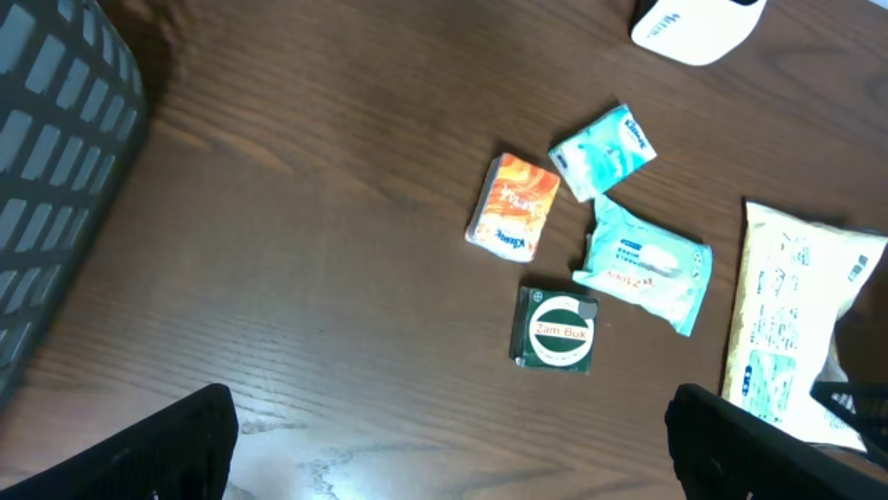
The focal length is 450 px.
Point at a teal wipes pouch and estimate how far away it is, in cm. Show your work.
Position in the image: (648, 265)
Edge pixels: (588, 239), (704, 295)
Apparent size = √((704 - 588)² + (295 - 239)²) = 129 px
Real size ≈ 11.2 cm
Depth = focal length · real size / apparent size = 450 · 11.2 / 129 = 39.1 cm
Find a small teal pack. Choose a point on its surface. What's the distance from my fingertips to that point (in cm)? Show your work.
Where the fingertips would meet: pixel (443, 410), depth ≈ 9.5 cm
Small teal pack: pixel (597, 159), depth ≈ 36.7 cm
Forward = object depth - fingertip depth = 36.7 - 9.5 = 27.2 cm
Right of the fingertips ≈ 12.3 cm
Down from the fingertips ≈ -10.9 cm
Distance = √(forward² + right² + down²) = √(27.2² + 12.3² + (-10.9)²) = 31.8 cm
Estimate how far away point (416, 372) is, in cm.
35.9
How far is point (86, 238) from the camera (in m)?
0.302
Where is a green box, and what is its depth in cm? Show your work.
Position in the image: (552, 331)
Edge pixels: (513, 325), (595, 336)
Apparent size = √((595 - 513)² + (336 - 325)²) = 83 px
Real size ≈ 6.6 cm
Depth = focal length · real size / apparent size = 450 · 6.6 / 83 = 35.8 cm
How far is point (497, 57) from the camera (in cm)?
38.0
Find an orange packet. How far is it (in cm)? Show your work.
Position in the image: (519, 189)
Edge pixels: (496, 253), (530, 163)
Apparent size = √((530 - 496)² + (253 - 163)²) = 96 px
Real size ≈ 7.5 cm
Depth = focal length · real size / apparent size = 450 · 7.5 / 96 = 35.2 cm
